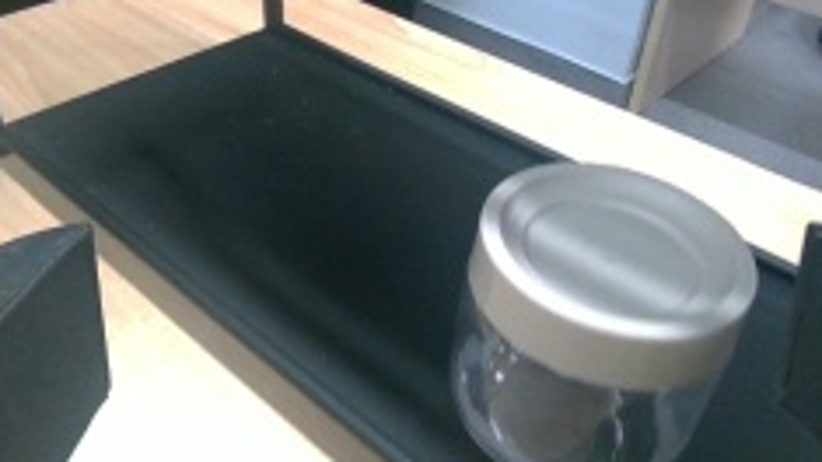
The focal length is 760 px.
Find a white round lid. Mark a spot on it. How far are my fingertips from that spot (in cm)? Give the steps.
Where the fingertips would meet: at (436, 246), depth ≈ 11.2 cm
White round lid: at (610, 264), depth ≈ 21.5 cm
Forward = object depth - fingertip depth = 21.5 - 11.2 = 10.3 cm
Right of the fingertips ≈ 5.7 cm
Down from the fingertips ≈ 1.1 cm
Straight-line distance = √(forward² + right² + down²) = √(10.3² + 5.7² + 1.1²) = 11.8 cm
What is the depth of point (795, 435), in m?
0.27
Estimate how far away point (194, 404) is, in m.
0.29
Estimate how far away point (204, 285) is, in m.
0.32
